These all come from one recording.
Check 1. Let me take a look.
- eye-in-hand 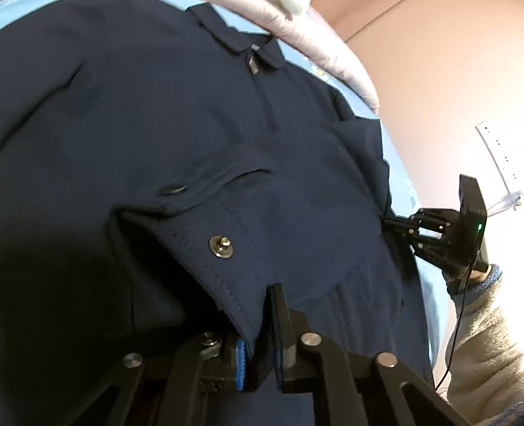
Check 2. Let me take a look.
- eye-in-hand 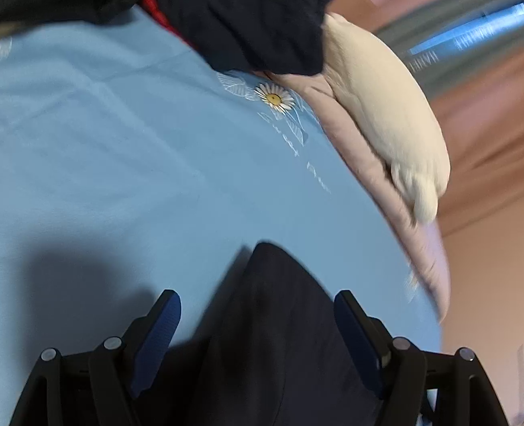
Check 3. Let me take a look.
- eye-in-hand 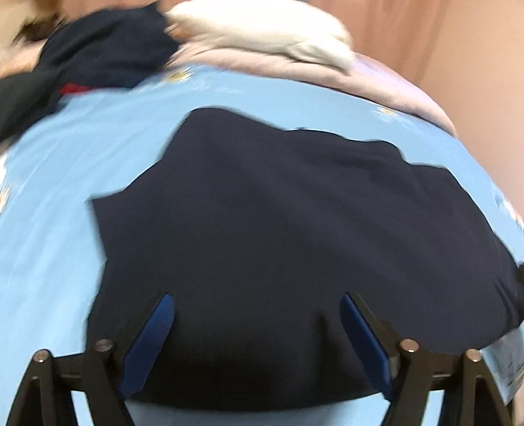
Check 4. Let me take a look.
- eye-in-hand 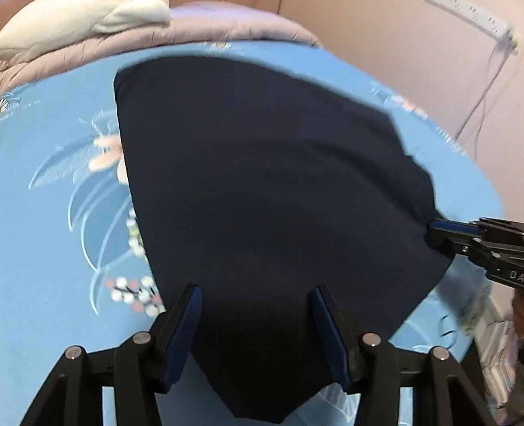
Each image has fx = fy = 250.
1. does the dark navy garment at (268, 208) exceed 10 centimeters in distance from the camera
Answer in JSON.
{"result": true}
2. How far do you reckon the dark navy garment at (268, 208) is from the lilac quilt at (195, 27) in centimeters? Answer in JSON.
{"result_cm": 61.0}
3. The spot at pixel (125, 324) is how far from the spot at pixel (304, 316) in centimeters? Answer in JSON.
{"result_cm": 9.7}
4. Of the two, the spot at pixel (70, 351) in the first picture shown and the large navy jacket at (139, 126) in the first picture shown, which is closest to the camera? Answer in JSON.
{"result": "spot at pixel (70, 351) in the first picture shown"}
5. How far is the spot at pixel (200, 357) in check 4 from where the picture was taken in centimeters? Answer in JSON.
{"result_cm": 10.4}
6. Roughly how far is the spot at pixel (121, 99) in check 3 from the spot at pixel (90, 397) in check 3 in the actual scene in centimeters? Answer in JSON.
{"result_cm": 45.6}
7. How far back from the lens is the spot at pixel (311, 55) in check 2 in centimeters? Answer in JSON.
{"result_cm": 28.3}
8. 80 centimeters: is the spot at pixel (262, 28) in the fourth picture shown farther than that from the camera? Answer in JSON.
{"result": false}
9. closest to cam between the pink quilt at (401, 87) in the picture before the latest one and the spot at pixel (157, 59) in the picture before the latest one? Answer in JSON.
{"result": "spot at pixel (157, 59) in the picture before the latest one"}
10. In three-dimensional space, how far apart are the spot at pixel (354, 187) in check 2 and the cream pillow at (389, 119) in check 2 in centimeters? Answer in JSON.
{"result_cm": 16.1}
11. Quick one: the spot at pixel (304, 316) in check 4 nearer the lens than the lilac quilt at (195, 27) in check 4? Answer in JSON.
{"result": true}
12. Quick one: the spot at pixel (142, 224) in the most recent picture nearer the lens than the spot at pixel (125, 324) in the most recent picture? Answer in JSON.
{"result": false}
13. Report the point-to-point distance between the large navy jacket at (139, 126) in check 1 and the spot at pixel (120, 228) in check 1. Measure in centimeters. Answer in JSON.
{"result_cm": 7.3}
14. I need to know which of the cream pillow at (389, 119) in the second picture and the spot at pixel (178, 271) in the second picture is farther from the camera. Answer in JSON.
{"result": "cream pillow at (389, 119) in the second picture"}
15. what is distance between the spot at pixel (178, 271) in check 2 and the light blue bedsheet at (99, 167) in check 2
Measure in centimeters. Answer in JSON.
{"result_cm": 9.5}
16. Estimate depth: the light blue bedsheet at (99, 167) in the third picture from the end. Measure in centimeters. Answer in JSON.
{"result_cm": 14.7}
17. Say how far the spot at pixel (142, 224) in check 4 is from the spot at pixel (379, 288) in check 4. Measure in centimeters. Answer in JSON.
{"result_cm": 15.5}
